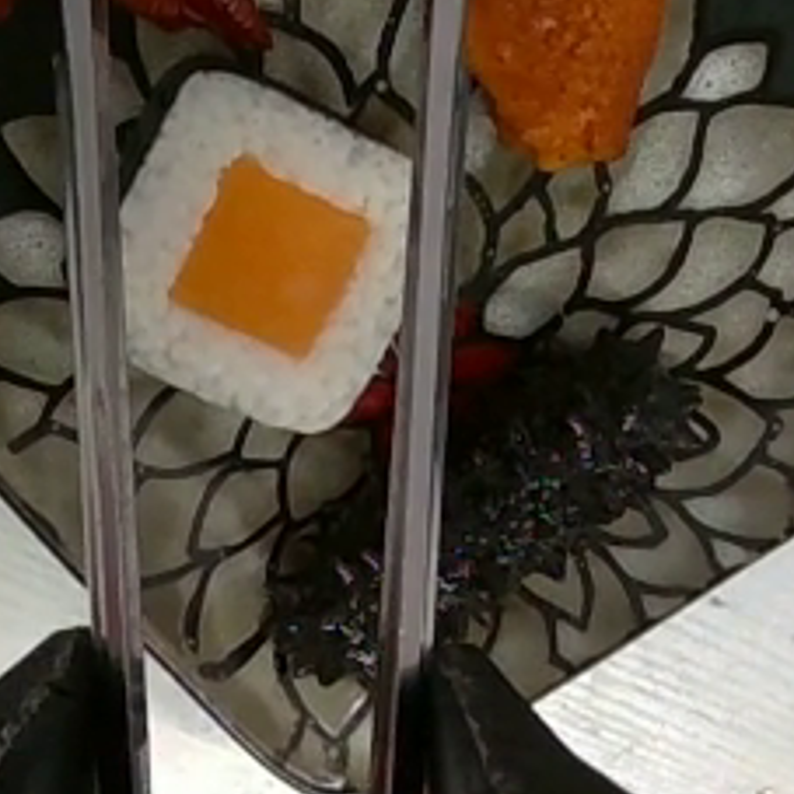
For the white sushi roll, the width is 1.6 inches.
